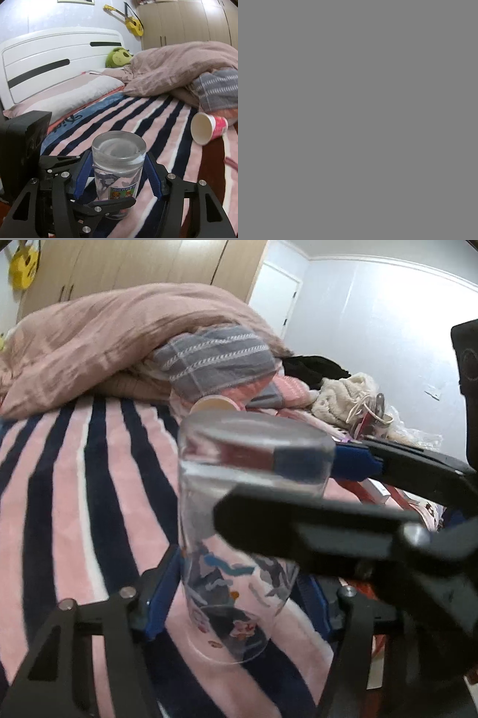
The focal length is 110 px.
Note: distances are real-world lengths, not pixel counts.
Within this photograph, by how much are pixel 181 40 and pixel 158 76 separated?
167.4 centimetres

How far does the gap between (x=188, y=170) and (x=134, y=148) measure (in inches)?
7.00

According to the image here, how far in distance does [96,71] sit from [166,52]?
0.539 m

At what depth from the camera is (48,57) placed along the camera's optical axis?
2.093 ft

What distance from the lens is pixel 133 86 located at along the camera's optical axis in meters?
0.574

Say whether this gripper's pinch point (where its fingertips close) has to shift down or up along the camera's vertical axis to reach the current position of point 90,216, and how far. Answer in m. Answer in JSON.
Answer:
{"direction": "down", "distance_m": 0.047}

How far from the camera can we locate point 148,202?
0.514 feet

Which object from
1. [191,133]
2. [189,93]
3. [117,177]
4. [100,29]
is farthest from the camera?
[100,29]

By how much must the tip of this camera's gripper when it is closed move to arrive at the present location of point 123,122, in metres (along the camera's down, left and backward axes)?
(-0.031, -0.015, -0.246)

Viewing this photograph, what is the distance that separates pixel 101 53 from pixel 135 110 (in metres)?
0.920

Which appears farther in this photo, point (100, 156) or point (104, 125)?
point (104, 125)

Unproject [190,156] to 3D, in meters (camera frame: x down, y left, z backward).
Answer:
(0.086, -0.170, -0.218)

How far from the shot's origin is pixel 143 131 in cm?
32.4

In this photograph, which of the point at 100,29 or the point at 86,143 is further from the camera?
the point at 100,29

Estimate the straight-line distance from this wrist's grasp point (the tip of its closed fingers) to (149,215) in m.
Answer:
0.132

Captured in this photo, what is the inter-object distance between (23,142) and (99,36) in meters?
1.287

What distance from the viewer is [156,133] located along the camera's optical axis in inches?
12.30

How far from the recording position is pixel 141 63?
70.0cm

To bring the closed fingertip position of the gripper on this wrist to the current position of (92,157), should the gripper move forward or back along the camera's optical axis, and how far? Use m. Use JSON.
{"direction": "back", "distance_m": 0.022}

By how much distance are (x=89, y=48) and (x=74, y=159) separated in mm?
1081

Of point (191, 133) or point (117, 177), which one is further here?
point (191, 133)

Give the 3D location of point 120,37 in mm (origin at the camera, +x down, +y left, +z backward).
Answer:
(-1106, -29, -1230)

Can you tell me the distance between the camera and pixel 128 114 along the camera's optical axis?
0.424 m

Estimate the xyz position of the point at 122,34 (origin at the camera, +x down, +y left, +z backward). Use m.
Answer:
(-1.321, -0.067, -1.382)

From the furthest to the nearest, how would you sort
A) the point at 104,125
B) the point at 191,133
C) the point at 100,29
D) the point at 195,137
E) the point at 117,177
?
the point at 100,29 → the point at 104,125 → the point at 191,133 → the point at 195,137 → the point at 117,177

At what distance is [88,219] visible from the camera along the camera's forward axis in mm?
70

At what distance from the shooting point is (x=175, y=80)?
0.444 meters
